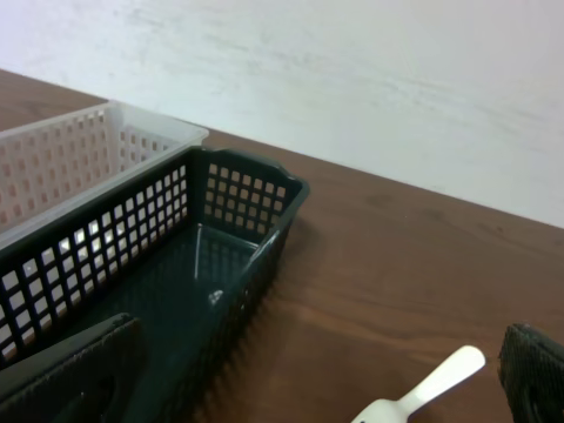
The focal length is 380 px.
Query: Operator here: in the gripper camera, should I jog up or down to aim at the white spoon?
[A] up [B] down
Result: [B]
